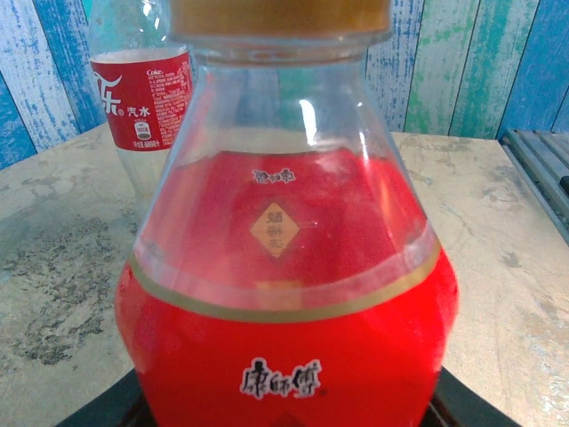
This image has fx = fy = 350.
Taking depth into account, the point at (69, 359) and the point at (443, 78) are 64.6 cm apart.
Taking depth into account, the point at (31, 356) and the point at (399, 148) are 50.6 cm apart.
Taking depth into account, the point at (184, 78) and the point at (505, 324) are 29.9 cm apart.
From where the picture was taken, the point at (184, 78) is about 25.7 cm away.
